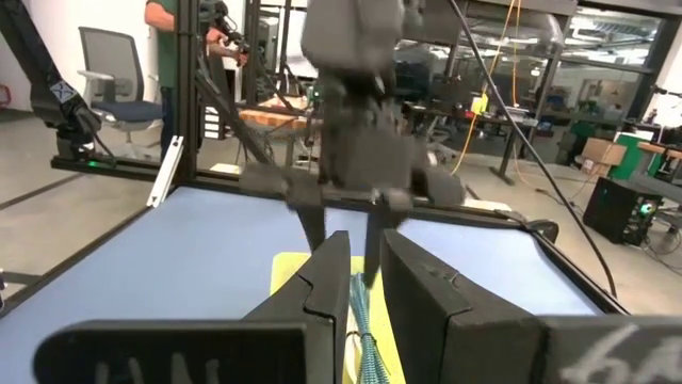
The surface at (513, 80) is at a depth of 406 centimeters.
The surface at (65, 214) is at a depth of 209 centimeters.
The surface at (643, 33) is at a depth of 400 centimeters.
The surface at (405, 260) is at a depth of 8 centimeters.
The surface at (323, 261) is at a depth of 8 centimeters.
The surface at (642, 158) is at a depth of 302 centimeters.
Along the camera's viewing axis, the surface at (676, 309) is 193 centimeters out.
